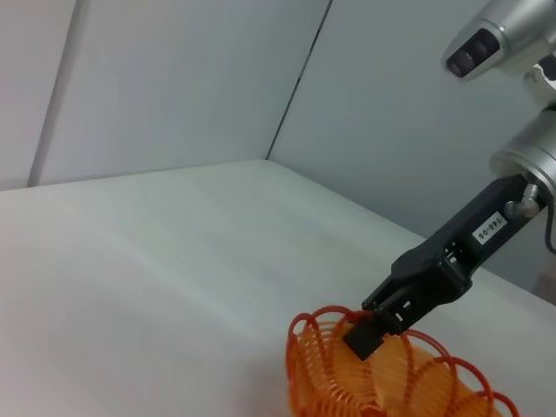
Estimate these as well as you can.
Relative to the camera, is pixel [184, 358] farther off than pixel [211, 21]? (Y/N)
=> N.
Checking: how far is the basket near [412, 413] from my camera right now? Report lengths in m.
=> 0.393
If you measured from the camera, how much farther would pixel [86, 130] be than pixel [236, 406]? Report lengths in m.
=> 0.183
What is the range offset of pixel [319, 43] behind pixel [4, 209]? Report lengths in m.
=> 0.356
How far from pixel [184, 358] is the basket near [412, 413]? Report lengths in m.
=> 0.131
